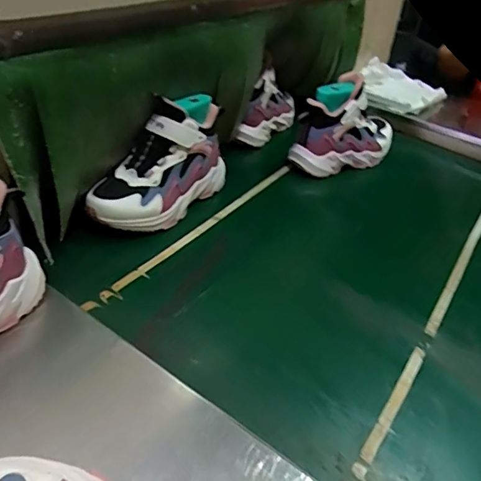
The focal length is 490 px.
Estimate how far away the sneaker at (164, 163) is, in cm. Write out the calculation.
Edge pixels: (209, 95), (118, 229)
Actual span across the line of sight ≈ 21.6 cm
Span in pixels = √((209 − 118)² + (229 − 95)²) = 162 px
Distance = focal length × actual span / span in pixels = 490 × 21.6 / 162 = 65.3 cm
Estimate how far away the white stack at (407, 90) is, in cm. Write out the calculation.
Edge pixels: (362, 68), (436, 103)
Actual span across the line of sight ≈ 18.0 cm
Span in pixels = √((436 − 362)² + (103 − 68)²) = 82 px
Distance = focal length × actual span / span in pixels = 490 × 18.0 / 82 = 107.6 cm
